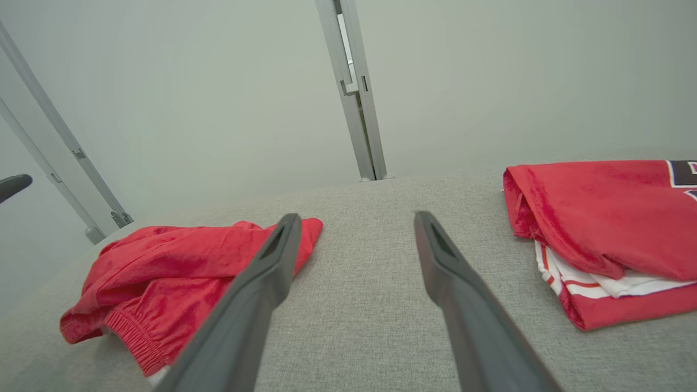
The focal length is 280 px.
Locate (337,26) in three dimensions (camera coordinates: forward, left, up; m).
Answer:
(0.645, 0.024, 0.387)

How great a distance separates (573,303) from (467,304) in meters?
0.189

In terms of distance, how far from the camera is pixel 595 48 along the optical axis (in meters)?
0.559

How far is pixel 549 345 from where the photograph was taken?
0.191m

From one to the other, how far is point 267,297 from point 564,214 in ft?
0.891

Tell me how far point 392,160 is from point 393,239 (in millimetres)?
481

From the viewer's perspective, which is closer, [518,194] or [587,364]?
[587,364]

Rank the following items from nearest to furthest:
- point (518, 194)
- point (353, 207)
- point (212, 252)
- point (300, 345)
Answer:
point (300, 345), point (212, 252), point (518, 194), point (353, 207)

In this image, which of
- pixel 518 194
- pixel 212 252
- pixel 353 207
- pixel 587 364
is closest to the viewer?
pixel 587 364

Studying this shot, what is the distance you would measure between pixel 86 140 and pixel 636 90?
157.9 centimetres

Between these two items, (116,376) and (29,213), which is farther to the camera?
(29,213)

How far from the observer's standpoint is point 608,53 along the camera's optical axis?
559mm

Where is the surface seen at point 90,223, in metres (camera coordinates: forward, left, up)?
(1.012, 0.952, -0.102)

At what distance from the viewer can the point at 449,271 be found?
0.270ft

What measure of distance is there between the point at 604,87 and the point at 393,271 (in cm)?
66.5

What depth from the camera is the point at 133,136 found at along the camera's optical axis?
2.977ft

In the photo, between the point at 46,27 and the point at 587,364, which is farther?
the point at 46,27

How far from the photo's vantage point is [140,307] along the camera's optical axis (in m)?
0.233

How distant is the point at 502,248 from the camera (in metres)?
0.274

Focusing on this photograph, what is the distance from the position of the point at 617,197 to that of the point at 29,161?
4.652 ft

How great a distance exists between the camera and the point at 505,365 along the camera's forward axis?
0.191ft

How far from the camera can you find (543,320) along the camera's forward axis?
206mm

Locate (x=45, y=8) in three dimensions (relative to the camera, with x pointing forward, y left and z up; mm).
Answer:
(745, 867, 537)
